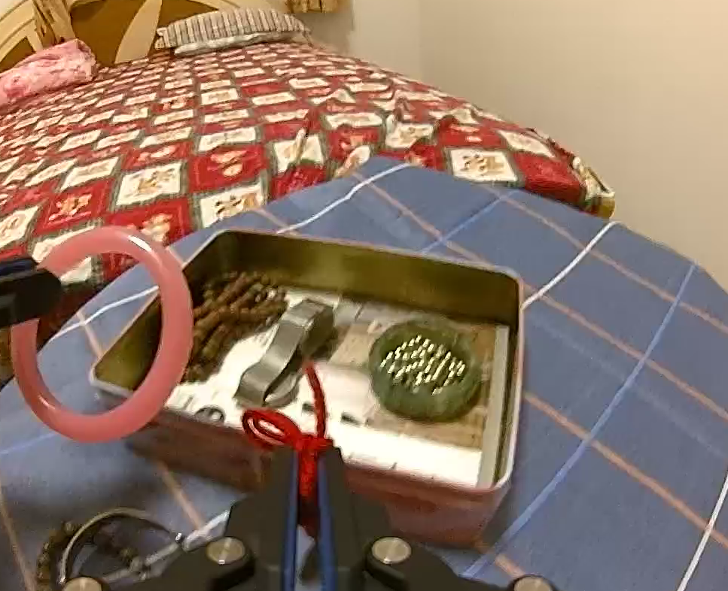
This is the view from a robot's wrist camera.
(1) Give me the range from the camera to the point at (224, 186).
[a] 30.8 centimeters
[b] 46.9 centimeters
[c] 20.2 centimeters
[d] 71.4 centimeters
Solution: b
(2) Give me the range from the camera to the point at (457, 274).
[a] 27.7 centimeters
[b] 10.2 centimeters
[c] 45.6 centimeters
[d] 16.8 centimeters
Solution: a
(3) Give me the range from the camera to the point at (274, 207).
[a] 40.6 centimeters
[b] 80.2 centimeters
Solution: a
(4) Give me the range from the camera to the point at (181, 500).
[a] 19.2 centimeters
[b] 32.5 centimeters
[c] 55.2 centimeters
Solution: a
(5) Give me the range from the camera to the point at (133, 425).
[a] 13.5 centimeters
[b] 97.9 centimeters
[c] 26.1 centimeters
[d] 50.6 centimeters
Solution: a
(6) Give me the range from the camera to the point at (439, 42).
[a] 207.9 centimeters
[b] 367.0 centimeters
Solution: a
